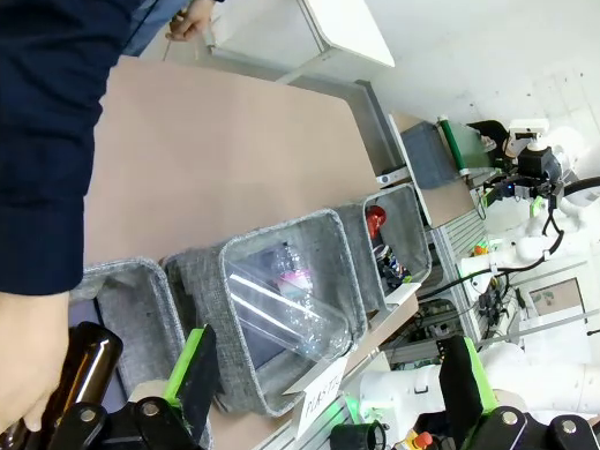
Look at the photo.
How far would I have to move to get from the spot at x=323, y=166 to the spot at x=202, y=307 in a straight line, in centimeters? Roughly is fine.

That's roughly 57 cm.

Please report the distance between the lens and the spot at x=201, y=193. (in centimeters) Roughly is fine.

The spot at x=201, y=193 sits about 66 cm away.

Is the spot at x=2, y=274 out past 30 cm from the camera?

No

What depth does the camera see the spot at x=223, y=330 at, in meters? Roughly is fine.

Looks like 0.48 m.

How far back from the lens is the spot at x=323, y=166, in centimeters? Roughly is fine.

Approximately 99 cm.

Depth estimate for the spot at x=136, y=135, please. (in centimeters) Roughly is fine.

61 cm, roughly.

